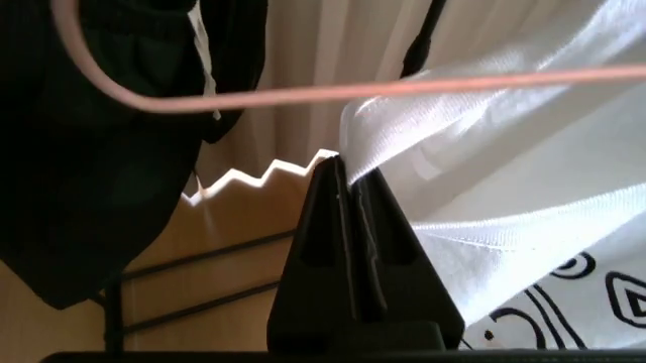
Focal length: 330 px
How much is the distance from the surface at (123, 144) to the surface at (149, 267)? 32.8 in
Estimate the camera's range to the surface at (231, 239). 45.1 in
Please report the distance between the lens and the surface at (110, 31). 11.0 in
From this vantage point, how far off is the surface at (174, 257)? 42.8 in
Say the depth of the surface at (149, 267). 41.8 in
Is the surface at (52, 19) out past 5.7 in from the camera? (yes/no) yes
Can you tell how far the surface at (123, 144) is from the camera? 14.4 in
